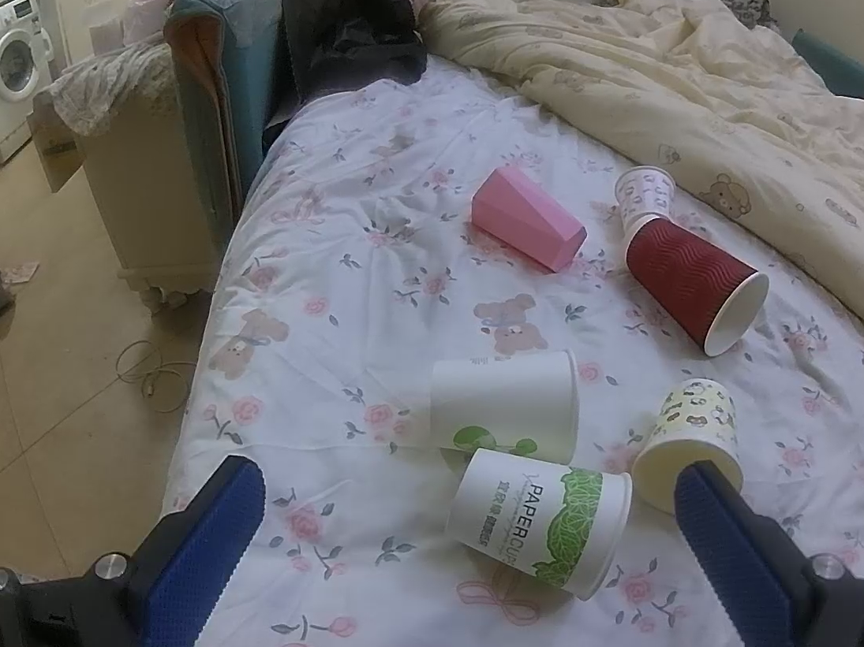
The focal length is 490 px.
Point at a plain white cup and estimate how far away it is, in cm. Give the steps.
Position in the image: (505, 402)
Opposite edges: (428, 408), (578, 408)
Size in the image = 578 - 428 = 150 px
True size ≈ 8.3 cm
Depth = focal length × true size / size in the image = 490 × 8.3 / 150 = 27.1 cm
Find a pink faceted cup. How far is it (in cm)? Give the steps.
Position in the image: (525, 221)
Opposite edges: (510, 248), (545, 191)
Size in the image = √((545 - 510)² + (248 - 191)²) = 67 px
True size ≈ 6.2 cm
Depth = focal length × true size / size in the image = 490 × 6.2 / 67 = 45.3 cm
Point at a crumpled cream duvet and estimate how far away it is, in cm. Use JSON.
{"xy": [820, 118], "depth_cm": 71.9}
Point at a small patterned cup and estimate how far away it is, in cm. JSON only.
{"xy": [647, 197], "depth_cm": 46.1}
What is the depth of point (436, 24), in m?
0.84
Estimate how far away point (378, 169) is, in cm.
50.0
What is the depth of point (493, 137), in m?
0.59
